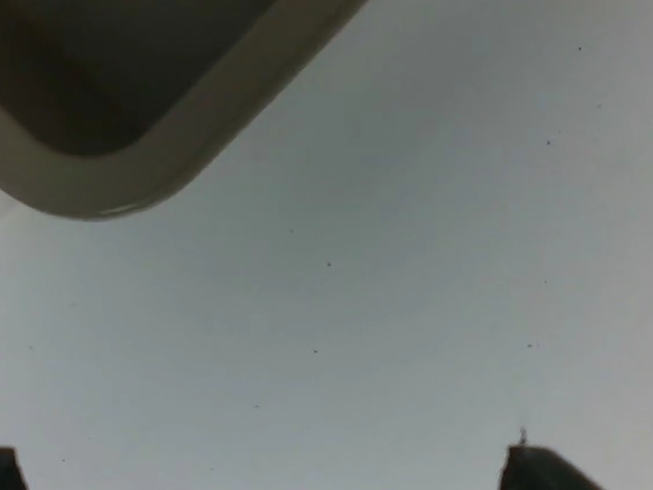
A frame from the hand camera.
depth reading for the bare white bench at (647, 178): 31.8 centimetres
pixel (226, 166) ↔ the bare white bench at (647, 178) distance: 12.5 centimetres
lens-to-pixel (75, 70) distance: 32.5 centimetres
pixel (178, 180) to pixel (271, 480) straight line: 11.6 centimetres
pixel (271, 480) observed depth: 31.0 centimetres
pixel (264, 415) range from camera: 31.3 centimetres
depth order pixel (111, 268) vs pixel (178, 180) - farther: pixel (111, 268)
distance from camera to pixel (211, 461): 31.1 centimetres
